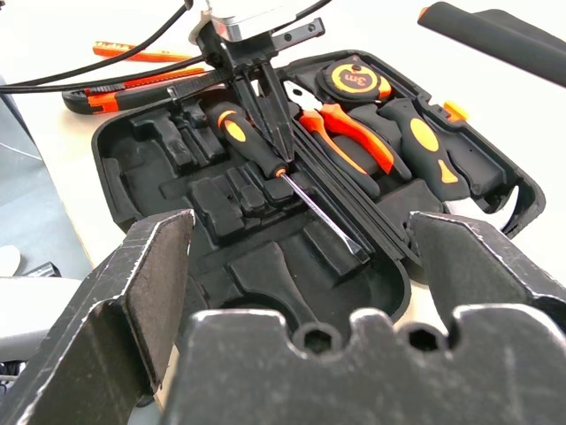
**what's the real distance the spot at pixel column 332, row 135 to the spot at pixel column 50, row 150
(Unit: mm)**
~241 mm.

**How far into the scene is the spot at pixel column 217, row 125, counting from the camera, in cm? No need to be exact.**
~30 cm.

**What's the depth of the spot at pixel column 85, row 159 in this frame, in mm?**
~289 mm.

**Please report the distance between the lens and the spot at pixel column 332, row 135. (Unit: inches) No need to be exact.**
~12 in.

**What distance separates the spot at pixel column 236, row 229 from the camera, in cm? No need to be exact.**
~24 cm.

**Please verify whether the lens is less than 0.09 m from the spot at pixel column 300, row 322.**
No.

